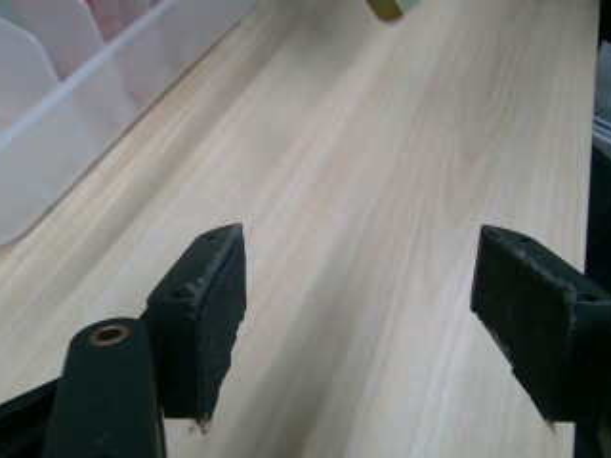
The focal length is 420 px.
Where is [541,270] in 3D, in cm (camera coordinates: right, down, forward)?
(4.4, 0.8, 7.5)

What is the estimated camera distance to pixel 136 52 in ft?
0.540

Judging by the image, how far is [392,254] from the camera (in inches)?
7.30

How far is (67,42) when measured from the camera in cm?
16.0

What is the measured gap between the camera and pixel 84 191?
0.180 m

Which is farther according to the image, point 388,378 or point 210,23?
point 210,23

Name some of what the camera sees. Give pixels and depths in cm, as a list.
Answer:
- pale wooden table (379, 189): 20.2 cm

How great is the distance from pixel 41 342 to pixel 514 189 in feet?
0.729

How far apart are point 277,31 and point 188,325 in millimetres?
225

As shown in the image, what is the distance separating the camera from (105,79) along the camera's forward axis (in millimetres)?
155

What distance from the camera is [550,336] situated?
0.071 meters

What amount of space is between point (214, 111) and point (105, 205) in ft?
0.232

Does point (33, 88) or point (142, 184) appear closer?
point (33, 88)

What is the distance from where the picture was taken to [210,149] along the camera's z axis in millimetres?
199

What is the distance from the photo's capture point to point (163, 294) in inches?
2.80

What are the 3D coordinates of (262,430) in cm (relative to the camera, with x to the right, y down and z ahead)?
(-1.5, 7.0, 14.4)

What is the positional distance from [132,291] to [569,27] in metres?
0.347

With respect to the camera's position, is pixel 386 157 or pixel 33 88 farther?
pixel 386 157
